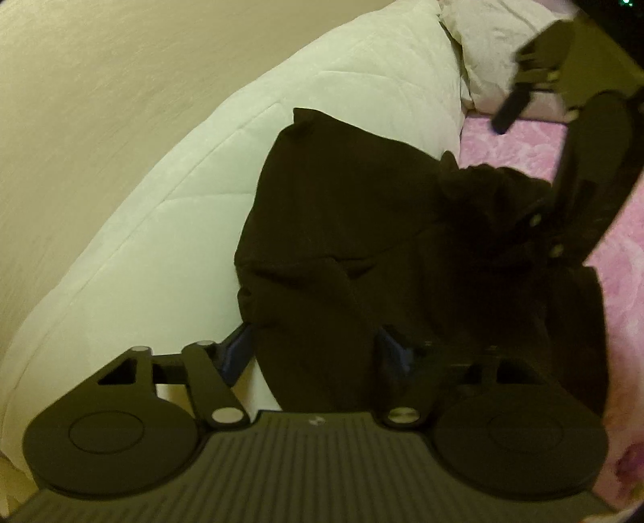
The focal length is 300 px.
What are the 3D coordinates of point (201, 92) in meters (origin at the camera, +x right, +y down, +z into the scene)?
(-0.176, -0.253, 0.375)

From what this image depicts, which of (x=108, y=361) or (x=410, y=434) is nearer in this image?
(x=410, y=434)

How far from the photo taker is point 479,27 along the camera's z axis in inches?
17.64

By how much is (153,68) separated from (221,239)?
1.013ft

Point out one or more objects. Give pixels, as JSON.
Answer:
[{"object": "dark garment", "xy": [342, 225]}]

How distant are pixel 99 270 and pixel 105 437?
224mm

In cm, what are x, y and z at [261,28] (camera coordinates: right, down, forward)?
(-10.7, -43.8, 43.2)

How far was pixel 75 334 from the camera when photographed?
0.187 m

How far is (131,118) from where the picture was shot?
311 mm

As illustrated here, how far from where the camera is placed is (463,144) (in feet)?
1.565

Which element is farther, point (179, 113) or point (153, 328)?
point (179, 113)

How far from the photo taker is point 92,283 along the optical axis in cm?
20.6

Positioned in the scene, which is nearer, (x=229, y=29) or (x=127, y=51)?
(x=127, y=51)

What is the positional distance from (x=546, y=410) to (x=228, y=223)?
25.1cm

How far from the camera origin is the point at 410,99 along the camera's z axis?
0.373m

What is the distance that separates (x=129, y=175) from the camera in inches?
12.57

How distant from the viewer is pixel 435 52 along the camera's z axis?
1.505 feet

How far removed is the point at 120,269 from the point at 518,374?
27.2 cm
